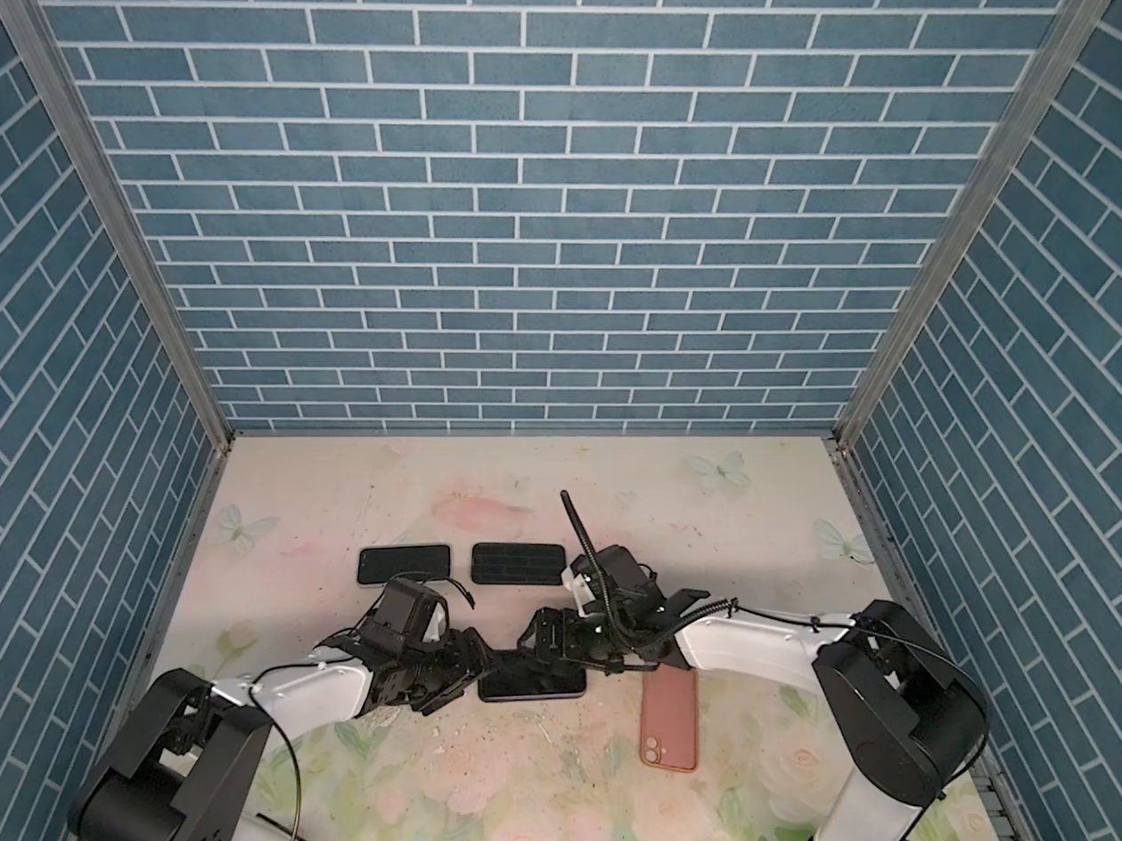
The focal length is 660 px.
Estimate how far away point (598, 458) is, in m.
1.208
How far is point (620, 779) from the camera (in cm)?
84.2
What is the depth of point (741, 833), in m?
0.805
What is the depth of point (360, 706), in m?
0.644
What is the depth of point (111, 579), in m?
0.929
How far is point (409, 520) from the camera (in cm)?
111.3
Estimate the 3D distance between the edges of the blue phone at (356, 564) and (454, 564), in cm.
15.5
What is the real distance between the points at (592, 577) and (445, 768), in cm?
33.0
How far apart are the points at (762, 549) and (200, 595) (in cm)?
90.4
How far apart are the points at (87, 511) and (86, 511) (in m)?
0.007
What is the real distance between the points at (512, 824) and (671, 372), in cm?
77.3
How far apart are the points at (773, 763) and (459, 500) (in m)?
0.618
